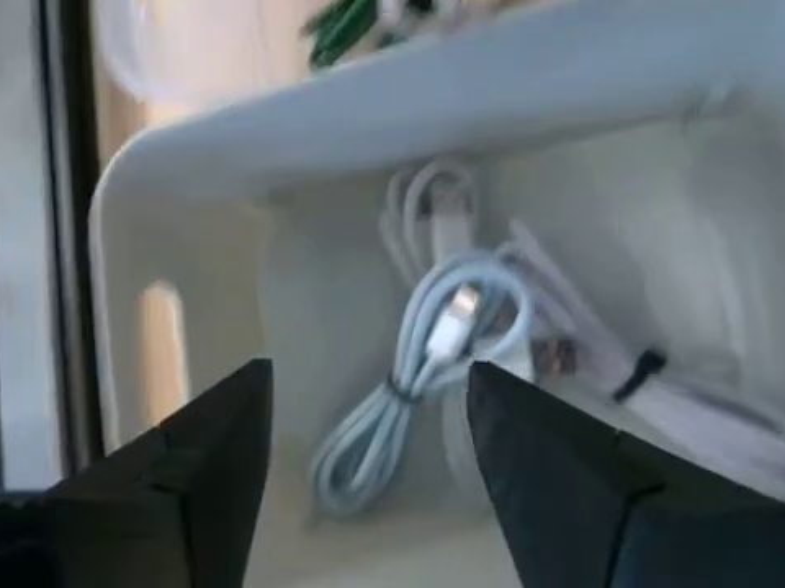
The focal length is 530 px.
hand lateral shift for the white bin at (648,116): right: 3.3 inches
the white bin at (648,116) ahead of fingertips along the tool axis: 2.8 inches
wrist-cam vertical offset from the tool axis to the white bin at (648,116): up: 2.1 inches
